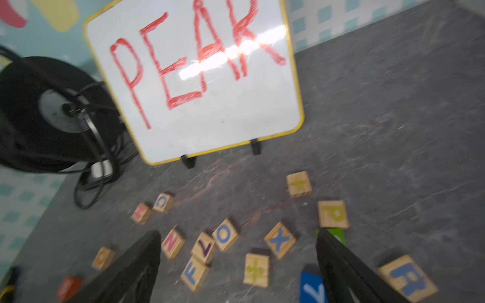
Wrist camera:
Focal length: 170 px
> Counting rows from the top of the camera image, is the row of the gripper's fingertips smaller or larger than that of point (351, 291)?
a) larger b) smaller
b
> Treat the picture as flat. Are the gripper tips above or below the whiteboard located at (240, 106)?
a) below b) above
a
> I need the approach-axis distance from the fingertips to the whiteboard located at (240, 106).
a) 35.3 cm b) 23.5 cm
b
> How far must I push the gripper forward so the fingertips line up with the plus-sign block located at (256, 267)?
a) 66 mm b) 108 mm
a
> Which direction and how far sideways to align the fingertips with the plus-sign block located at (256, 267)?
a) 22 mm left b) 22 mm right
b
